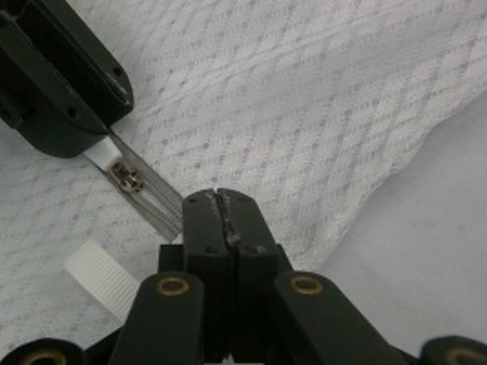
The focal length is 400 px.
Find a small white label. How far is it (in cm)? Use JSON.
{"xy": [99, 274], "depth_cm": 9.8}
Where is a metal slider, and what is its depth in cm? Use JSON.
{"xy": [128, 177], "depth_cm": 12.4}
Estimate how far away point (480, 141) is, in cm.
11.2
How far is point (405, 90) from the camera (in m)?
0.118
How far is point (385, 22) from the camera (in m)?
0.121
